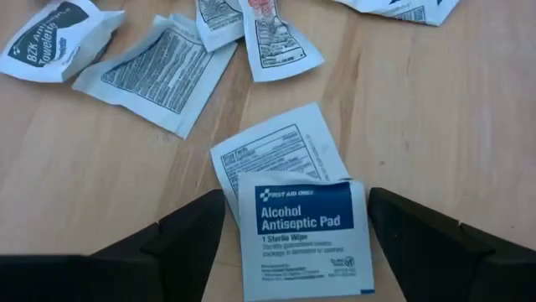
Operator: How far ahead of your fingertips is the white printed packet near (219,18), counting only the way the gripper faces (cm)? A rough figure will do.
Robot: 4 centimeters
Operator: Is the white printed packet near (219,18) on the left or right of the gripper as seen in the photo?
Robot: left
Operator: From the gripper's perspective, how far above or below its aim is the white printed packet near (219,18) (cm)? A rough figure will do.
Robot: up 7 centimeters
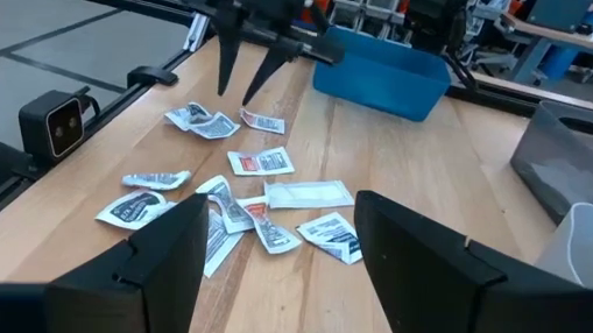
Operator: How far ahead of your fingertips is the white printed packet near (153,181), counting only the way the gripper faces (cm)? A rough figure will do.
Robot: 20 centimeters
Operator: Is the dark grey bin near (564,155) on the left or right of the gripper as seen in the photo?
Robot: right
